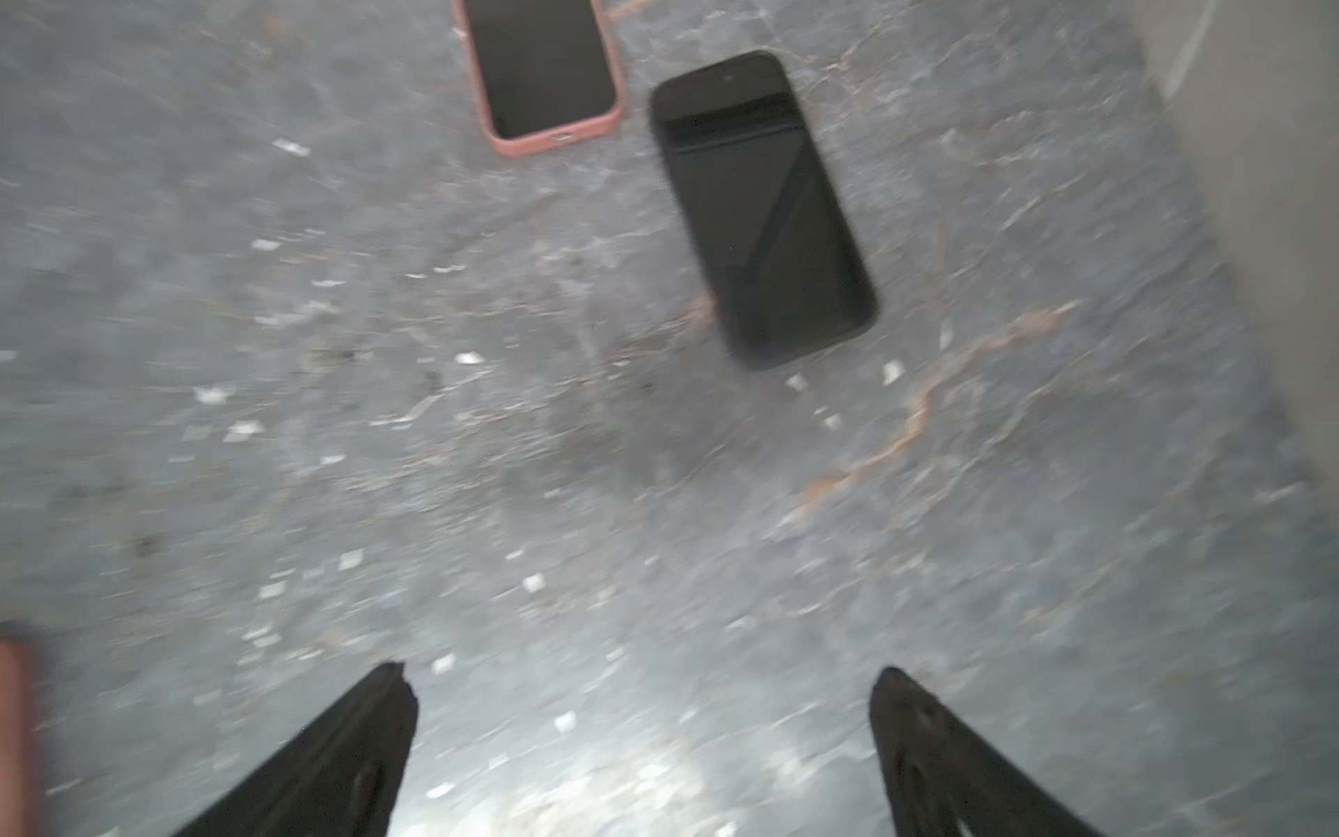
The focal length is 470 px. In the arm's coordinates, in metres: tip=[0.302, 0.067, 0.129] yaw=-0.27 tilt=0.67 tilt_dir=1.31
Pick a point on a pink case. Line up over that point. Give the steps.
Pink case: pixel (597, 126)
Where the gripper would land: (650, 597)
Error right in the picture ≈ -0.029 m
Error up in the picture ≈ 0.219 m
Picture right, in the arm's axes = (cos(yaw), sin(yaw)) = (cos(-0.27), sin(-0.27)) = (0.964, -0.267)
Picture up, in the arm's axes = (-sin(yaw), cos(yaw)) = (0.267, 0.964)
Move = error right * picture right + error up * picture up = -0.029 * (0.964, -0.267) + 0.219 * (0.267, 0.964) = (0.031, 0.219) m
New position = tip + move = (0.302, 0.067) + (0.031, 0.219) = (0.333, 0.286) m
Distance to move = sqrt(0.031^2 + 0.219^2) = 0.221 m
Lined up to begin with (within 0.02 m)? 0.221 >= 0.02, so no
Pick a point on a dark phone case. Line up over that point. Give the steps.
Dark phone case: pixel (760, 361)
Where the gripper would land: (650, 597)
Error right in the picture ≈ 0.053 m
Error up in the picture ≈ 0.103 m
Picture right, in the arm's axes = (cos(yaw), sin(yaw)) = (cos(-0.27), sin(-0.27)) = (0.964, -0.267)
Picture up, in the arm's axes = (-sin(yaw), cos(yaw)) = (0.267, 0.964)
Move = error right * picture right + error up * picture up = 0.053 * (0.964, -0.267) + 0.103 * (0.267, 0.964) = (0.079, 0.085) m
New position = tip + move = (0.302, 0.067) + (0.079, 0.085) = (0.381, 0.152) m
Distance to move = sqrt(0.079^2 + 0.085^2) = 0.116 m
Lined up to begin with (within 0.02 m)? 0.116 >= 0.02, so no
